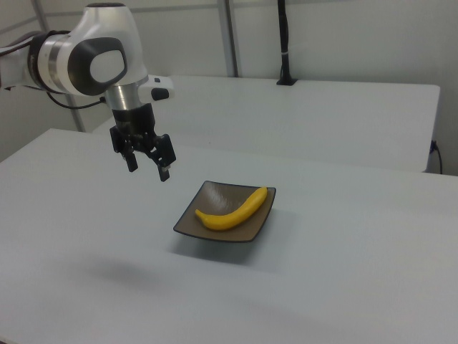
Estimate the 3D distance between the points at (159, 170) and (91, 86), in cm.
24.2
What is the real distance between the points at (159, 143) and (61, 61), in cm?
23.5
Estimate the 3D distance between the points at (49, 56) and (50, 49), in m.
0.014
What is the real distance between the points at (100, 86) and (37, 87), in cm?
12.9
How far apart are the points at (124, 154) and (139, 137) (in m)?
0.077
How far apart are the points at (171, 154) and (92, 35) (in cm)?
26.9
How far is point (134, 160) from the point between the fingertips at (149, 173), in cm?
4.8
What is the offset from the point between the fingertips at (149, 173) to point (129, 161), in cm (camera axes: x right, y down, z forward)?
-4.2, -2.6, 0.5
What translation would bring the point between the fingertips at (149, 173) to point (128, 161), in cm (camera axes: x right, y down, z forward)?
-4.5, -2.6, 0.2
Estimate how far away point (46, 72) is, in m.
0.697
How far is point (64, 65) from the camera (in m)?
0.672
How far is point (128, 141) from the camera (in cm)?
87.3
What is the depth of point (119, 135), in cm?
90.4
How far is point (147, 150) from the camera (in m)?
0.859
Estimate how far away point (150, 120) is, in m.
0.843
